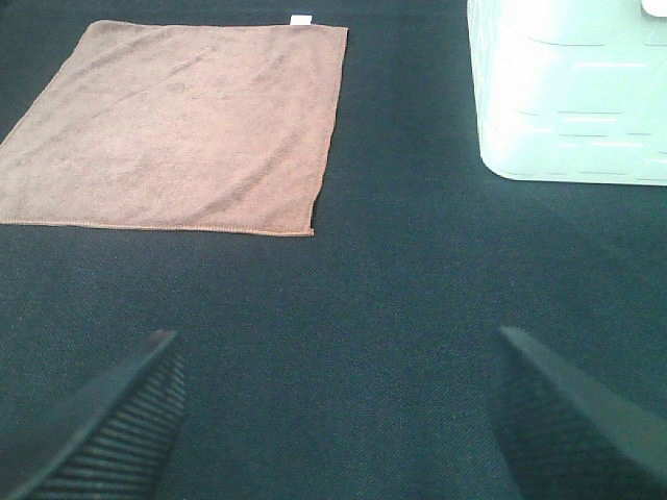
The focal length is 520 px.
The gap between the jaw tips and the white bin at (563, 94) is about 35 centimeters.
